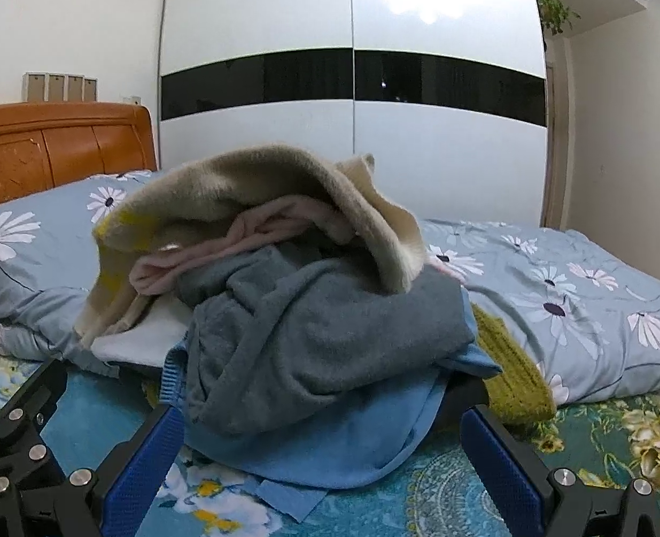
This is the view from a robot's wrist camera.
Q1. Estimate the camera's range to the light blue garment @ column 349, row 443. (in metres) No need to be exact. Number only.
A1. 0.26

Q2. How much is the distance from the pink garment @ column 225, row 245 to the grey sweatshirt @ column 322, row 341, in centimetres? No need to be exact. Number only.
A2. 16

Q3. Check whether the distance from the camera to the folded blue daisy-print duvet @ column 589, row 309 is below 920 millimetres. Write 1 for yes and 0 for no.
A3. 1

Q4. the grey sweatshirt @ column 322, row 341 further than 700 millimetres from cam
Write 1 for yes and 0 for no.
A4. 0

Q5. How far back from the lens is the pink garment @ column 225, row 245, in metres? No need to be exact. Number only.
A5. 0.35

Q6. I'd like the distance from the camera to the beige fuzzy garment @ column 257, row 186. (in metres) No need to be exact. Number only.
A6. 0.33

